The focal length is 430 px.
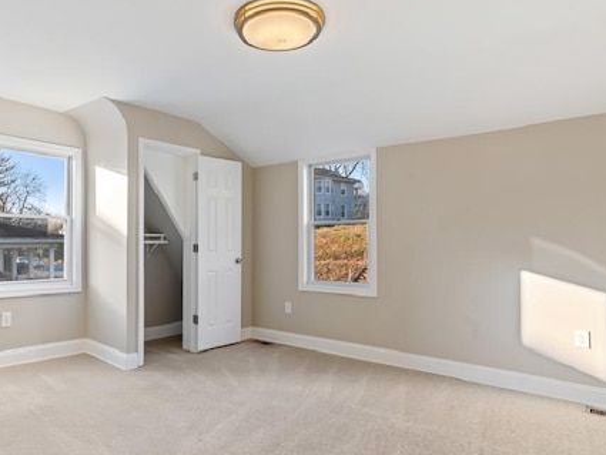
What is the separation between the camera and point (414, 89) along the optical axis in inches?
129

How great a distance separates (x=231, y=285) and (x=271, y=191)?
114cm

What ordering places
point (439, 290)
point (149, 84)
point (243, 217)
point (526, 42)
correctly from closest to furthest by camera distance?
1. point (526, 42)
2. point (149, 84)
3. point (439, 290)
4. point (243, 217)

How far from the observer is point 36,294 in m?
3.66

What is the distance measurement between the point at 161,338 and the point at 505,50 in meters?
4.22

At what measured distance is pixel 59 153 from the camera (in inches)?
152

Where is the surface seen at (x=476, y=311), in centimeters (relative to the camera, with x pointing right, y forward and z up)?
(137, 367, -67)

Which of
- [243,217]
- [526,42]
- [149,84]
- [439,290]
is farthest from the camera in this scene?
[243,217]

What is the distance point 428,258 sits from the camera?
3.88 m

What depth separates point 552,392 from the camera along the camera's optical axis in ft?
11.0

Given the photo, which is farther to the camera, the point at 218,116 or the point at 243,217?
the point at 243,217

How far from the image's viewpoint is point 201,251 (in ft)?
14.2

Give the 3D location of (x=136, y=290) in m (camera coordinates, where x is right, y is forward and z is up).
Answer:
(-1.48, 3.67, -0.56)

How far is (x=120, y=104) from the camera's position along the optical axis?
3.56 meters

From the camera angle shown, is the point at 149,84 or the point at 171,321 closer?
the point at 149,84

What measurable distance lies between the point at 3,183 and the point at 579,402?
4.79 metres

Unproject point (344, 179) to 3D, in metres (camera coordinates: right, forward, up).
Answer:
(0.40, 4.48, 0.49)

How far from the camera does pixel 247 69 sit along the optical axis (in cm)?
301

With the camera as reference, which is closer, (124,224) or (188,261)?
(124,224)

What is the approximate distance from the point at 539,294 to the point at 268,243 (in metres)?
2.58

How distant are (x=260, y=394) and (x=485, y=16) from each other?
2.72 metres

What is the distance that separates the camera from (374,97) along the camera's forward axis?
11.3 feet

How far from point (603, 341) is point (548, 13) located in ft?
7.18
